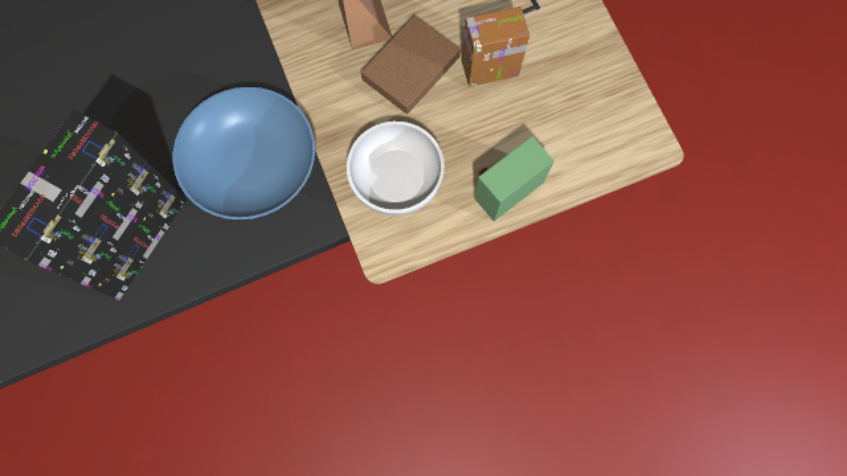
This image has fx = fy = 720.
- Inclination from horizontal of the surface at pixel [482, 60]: 90°
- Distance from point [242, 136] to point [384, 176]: 7.3 inches
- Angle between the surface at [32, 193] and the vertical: 90°
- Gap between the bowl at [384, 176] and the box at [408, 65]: 1.2 inches
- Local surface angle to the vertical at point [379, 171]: 90°
